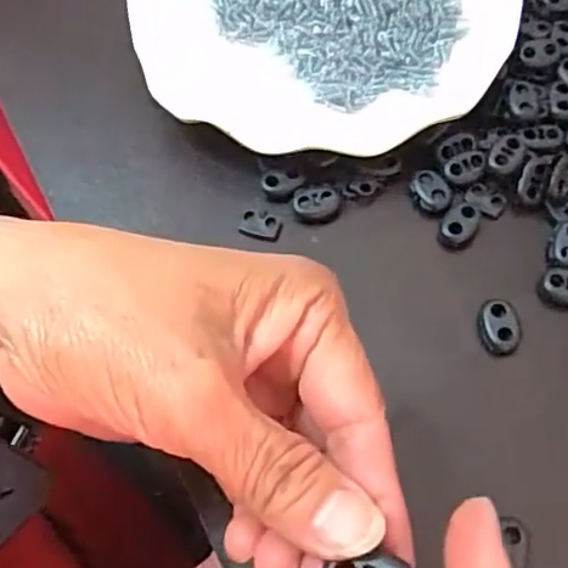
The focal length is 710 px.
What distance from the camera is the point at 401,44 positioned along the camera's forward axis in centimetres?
32.5

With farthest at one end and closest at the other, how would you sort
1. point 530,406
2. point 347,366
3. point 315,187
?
point 315,187 → point 530,406 → point 347,366

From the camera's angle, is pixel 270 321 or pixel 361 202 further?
pixel 361 202

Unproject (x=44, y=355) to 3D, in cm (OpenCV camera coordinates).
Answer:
(-5.5, 1.6, 16.5)

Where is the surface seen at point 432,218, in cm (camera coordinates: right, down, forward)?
(6.5, -2.9, 30.5)

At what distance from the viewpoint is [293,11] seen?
34.3 cm

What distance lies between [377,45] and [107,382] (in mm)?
231

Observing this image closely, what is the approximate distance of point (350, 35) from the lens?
1.090 feet

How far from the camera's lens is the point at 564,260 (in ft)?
0.938

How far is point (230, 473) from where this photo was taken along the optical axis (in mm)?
163

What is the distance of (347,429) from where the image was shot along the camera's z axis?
177 millimetres

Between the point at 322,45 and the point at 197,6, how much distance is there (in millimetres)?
68

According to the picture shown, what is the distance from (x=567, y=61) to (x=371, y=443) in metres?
0.238

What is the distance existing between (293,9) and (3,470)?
255 millimetres

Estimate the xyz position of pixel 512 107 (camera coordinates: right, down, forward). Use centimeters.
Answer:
(10.3, -8.0, 31.2)

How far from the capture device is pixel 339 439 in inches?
7.01

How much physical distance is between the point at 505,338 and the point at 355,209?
0.085 meters

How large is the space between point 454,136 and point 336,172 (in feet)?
0.180

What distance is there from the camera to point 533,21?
1.086ft

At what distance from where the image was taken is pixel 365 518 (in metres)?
0.161

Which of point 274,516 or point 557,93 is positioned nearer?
point 274,516

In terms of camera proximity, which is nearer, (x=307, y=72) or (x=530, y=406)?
(x=530, y=406)

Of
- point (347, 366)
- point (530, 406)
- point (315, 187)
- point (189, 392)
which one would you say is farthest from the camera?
point (315, 187)
